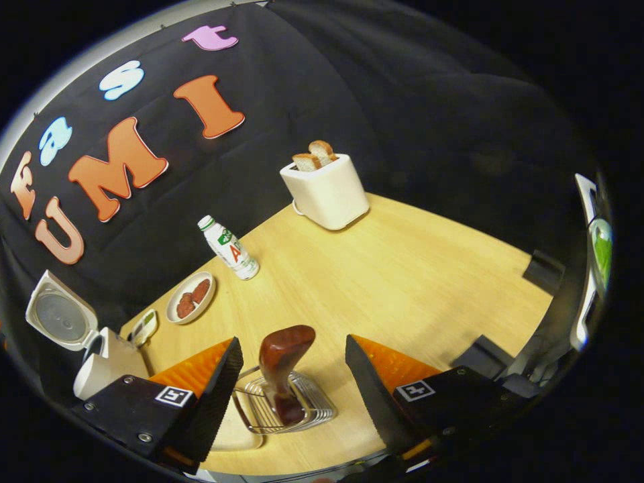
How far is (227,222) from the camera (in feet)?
2.44

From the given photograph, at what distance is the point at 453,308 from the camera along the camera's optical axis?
0.764 ft

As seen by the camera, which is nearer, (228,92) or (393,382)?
(393,382)

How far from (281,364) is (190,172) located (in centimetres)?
73.5

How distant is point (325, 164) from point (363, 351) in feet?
1.28

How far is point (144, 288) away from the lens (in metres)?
0.67

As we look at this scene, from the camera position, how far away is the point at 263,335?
331mm

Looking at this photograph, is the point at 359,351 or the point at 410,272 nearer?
the point at 359,351

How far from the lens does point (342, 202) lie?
43.3 cm

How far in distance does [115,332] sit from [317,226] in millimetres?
1241

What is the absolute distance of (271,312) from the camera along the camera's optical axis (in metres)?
0.37

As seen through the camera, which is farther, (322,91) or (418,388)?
(322,91)

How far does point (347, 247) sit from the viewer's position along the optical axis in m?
0.43

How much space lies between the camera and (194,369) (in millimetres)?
81

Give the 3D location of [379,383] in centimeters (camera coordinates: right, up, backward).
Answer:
(3.2, -7.8, -8.2)

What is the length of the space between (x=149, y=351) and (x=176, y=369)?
59.6 cm

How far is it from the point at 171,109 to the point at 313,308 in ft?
2.64

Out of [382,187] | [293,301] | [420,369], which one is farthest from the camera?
[382,187]

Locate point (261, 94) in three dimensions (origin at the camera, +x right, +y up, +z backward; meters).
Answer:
(-0.185, 0.602, -0.578)

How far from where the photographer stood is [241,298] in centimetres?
44.6

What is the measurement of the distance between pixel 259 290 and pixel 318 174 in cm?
29.9

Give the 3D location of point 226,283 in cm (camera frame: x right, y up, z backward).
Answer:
(-25.1, -12.7, -52.2)

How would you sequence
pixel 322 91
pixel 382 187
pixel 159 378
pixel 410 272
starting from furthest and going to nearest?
pixel 382 187, pixel 322 91, pixel 410 272, pixel 159 378
